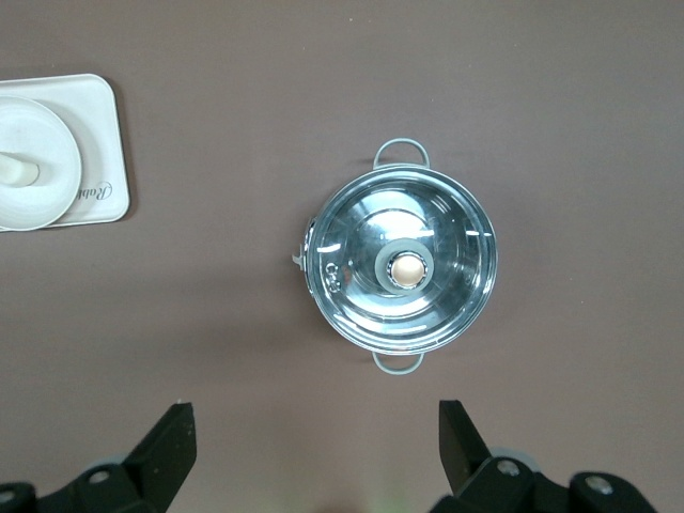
Which one is more distant from the lens: the plate at <37, 128> or the pot at <402, 267>? Reply in plain English.
the plate
How far from the camera would you say the spot at <26, 271> is? Roughly is fine. Reply in plain English.
65 centimetres.
In this picture, how far from the camera is the spot at <207, 312>? Roughly is fine. Reply in plain English.
About 66 centimetres.
